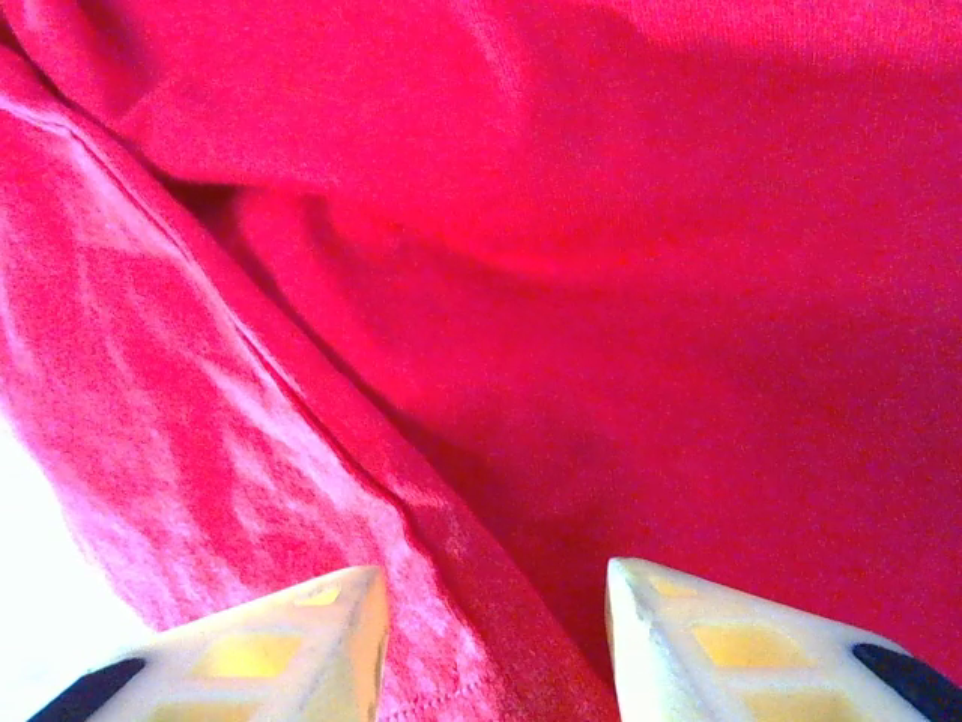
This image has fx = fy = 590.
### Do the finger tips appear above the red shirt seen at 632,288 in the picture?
No.

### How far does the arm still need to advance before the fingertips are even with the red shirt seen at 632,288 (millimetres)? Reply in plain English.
About 36 millimeters, forward only.

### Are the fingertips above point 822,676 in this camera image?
Yes.

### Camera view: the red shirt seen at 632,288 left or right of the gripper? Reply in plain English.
Hmm, right.

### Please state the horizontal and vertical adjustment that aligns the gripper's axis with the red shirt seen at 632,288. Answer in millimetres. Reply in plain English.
The gripper should go 26 millimeters right and 39 millimeters up.

